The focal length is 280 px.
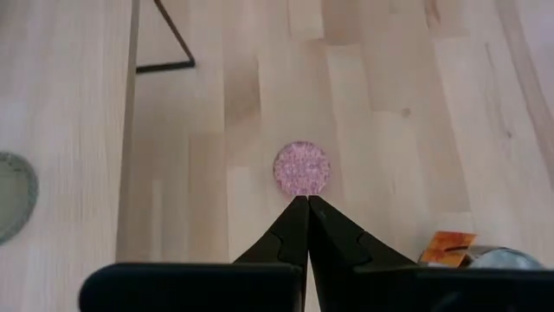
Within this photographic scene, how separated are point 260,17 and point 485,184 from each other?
1.184 feet

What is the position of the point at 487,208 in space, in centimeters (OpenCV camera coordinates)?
(24.0, 5.7, 31.9)

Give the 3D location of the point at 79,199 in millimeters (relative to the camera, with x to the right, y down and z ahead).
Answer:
(-144, 29, 199)

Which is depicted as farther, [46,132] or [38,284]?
[46,132]

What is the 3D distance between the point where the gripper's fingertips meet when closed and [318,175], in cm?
19.5

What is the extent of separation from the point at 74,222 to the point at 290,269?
219 millimetres

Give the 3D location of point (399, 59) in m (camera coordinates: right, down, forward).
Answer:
(0.159, -0.132, 0.370)

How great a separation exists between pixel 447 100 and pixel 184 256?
1.233ft

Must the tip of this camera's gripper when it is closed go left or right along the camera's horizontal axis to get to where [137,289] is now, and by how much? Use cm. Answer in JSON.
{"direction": "left", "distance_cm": 2.8}

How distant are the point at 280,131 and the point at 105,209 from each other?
21.4 cm

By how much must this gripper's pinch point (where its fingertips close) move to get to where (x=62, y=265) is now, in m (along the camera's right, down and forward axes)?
(-0.158, 0.053, 0.079)

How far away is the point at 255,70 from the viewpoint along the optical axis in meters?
0.378

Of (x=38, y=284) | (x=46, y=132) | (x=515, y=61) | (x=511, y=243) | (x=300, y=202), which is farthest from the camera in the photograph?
(x=515, y=61)

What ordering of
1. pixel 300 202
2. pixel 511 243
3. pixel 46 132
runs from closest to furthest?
pixel 300 202 < pixel 46 132 < pixel 511 243

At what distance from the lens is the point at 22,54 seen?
0.230m

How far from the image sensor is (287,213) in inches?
3.41

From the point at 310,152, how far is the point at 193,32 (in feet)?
0.821

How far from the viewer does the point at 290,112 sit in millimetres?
361

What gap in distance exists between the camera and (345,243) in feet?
0.222

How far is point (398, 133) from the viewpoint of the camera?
1.135 feet

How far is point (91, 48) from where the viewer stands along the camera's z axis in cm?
22.8

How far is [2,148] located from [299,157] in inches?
9.92

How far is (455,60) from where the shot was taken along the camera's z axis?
365 mm

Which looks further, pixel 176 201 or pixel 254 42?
pixel 254 42

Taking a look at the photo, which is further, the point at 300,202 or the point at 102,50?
the point at 102,50

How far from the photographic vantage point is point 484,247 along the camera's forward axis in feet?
0.793

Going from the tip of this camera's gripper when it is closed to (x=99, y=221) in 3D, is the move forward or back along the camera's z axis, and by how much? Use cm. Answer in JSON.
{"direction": "forward", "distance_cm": 8.5}
